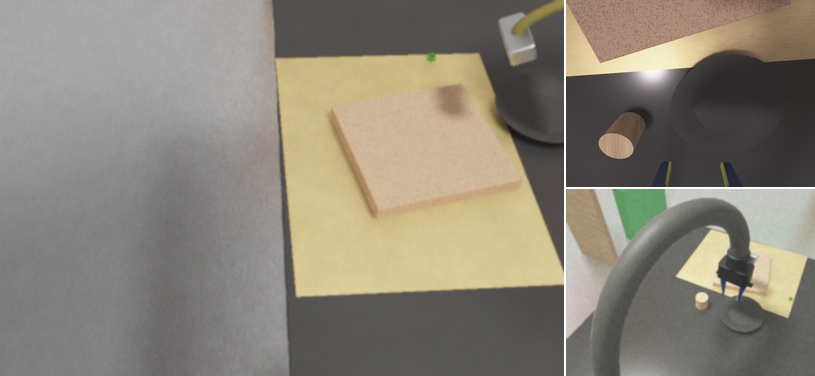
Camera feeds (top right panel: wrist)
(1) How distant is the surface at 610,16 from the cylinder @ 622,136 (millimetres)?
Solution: about 124mm
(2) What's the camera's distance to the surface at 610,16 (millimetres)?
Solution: about 121mm
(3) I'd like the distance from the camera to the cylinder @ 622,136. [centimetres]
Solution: about 14.9cm
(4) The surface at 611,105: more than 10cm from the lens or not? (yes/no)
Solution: yes
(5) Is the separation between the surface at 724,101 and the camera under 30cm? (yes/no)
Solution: yes
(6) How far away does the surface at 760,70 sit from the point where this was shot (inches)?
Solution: about 5.8in
